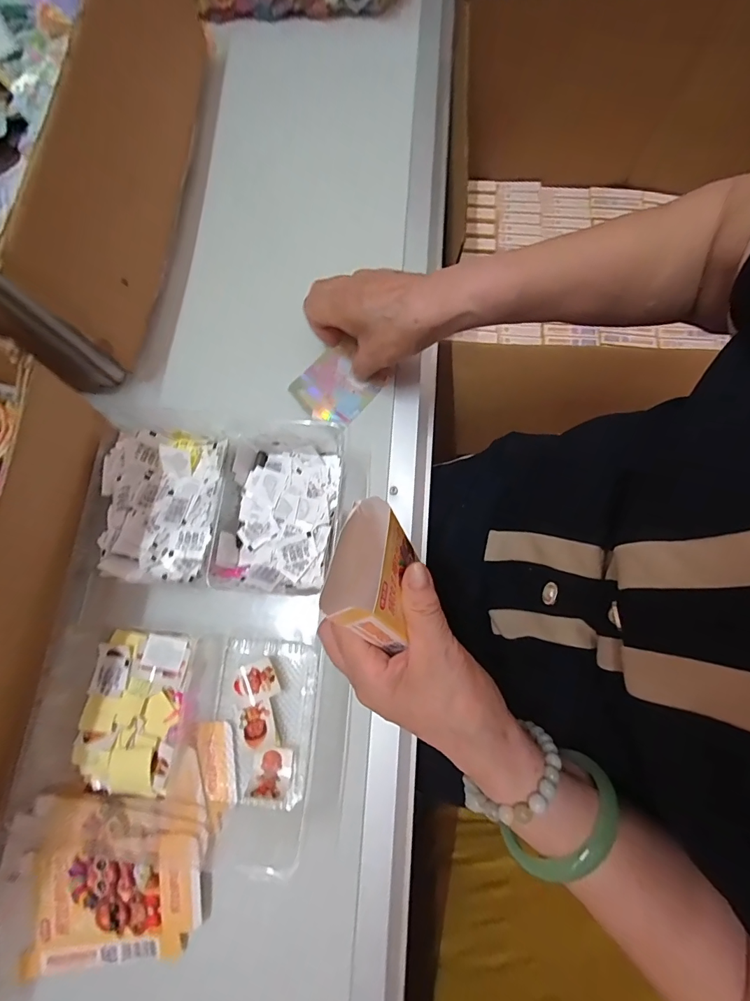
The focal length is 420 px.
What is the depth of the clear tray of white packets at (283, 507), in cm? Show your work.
Opposite edges: (291, 424), (291, 593)
True size ~ 14.5 cm
Size in pixels = 593 - 424 = 169 px
Depth = focal length * true size / size in pixels = 420 * 14.5 / 169 = 36.0 cm
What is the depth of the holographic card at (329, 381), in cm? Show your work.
Opposite edges: (299, 405), (350, 354)
True size ~ 6.8 cm
Size in pixels = sqrt((350 - 299)**2 + (405 - 354)**2) = 72 px
Depth = focal length * true size / size in pixels = 420 * 6.8 / 72 = 39.7 cm
